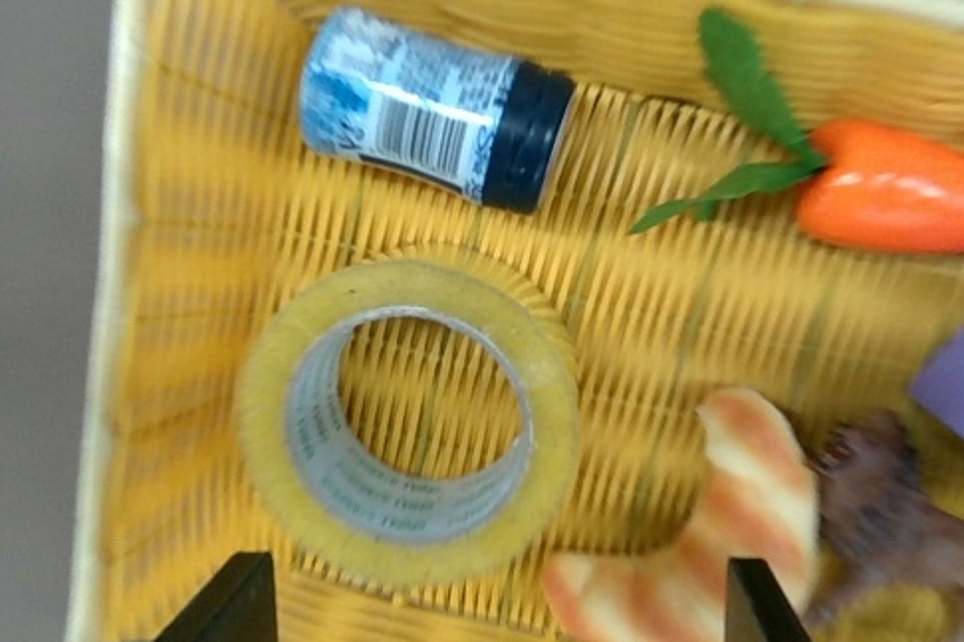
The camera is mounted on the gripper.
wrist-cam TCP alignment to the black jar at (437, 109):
0.02 meters left, 0.11 meters up
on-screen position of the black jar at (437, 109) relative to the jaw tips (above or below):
above
